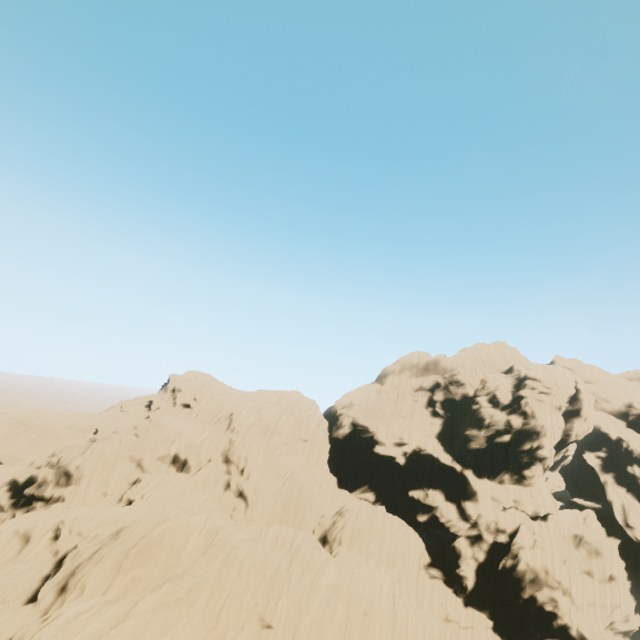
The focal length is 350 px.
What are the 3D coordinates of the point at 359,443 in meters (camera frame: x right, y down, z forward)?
(7.04, 21.92, 61.58)

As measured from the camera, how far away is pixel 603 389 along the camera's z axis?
7110 centimetres

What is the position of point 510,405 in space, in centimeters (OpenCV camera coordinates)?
(2948, 1362, 5400)

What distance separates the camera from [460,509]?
50.1 meters

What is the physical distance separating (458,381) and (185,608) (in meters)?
51.5

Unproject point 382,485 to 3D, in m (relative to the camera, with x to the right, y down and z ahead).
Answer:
(10.25, 27.50, 57.83)

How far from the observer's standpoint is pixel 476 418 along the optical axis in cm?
5540

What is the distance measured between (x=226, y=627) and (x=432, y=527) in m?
33.5

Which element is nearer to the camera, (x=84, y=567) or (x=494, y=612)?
(x=84, y=567)

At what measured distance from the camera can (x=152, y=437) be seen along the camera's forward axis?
150 feet

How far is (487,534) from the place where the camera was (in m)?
46.0

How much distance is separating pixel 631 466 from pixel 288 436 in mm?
56219

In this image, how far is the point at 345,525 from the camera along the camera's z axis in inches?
1765

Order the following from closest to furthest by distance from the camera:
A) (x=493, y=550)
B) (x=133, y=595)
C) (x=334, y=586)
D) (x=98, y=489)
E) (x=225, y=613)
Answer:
(x=133, y=595) → (x=225, y=613) → (x=334, y=586) → (x=98, y=489) → (x=493, y=550)

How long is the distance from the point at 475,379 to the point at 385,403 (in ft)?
53.8

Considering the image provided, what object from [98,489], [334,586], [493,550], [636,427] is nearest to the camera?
[334,586]

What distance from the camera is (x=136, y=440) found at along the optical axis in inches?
1787

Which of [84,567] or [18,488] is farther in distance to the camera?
[18,488]

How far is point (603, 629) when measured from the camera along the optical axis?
42.7m

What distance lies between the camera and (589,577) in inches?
1772

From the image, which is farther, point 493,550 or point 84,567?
point 493,550

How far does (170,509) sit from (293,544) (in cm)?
1363

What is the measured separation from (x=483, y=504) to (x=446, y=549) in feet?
26.3
